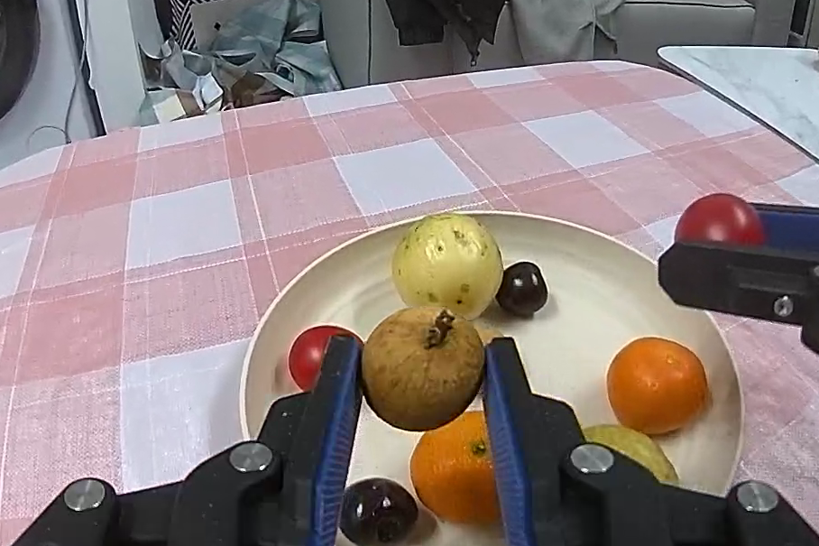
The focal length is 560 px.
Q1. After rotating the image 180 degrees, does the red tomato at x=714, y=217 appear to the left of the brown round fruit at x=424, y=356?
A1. Yes.

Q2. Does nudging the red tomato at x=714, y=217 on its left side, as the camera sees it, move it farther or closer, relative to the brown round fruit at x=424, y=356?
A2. Farther.

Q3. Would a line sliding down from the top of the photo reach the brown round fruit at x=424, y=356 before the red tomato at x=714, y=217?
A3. No.

